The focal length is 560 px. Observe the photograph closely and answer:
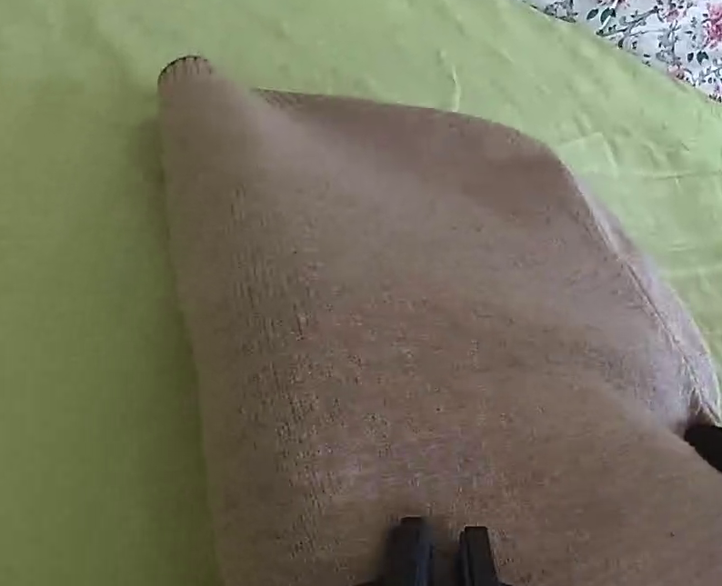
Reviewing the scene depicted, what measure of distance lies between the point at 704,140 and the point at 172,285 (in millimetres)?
514

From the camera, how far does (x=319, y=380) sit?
0.140 meters

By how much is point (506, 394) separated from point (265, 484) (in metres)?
0.070

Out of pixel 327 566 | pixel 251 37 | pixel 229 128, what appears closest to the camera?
pixel 327 566

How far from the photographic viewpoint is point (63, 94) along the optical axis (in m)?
0.252

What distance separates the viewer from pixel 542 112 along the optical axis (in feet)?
1.258

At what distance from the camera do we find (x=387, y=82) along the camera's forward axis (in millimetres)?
337

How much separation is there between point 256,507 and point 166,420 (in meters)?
0.066

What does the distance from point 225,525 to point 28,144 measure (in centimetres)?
21.0

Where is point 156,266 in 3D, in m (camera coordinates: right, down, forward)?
(-0.080, -0.013, 0.210)

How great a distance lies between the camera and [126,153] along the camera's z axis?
241 millimetres

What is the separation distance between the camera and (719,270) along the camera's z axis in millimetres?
359

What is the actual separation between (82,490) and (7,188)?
5.64 inches

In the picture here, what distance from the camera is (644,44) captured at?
488 mm

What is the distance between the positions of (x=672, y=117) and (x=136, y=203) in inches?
18.78

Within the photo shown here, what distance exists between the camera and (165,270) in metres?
0.210

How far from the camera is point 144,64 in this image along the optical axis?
0.282m

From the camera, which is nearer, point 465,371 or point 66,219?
point 465,371

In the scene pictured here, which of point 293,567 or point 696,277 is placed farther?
point 696,277

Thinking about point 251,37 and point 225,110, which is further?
point 251,37

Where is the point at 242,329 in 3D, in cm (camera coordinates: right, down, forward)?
(-3.2, 0.9, 15.1)

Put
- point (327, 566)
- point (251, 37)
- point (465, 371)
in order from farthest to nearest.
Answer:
point (251, 37) → point (465, 371) → point (327, 566)

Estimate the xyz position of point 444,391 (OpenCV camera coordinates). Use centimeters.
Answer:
(2.2, 2.6, 14.6)
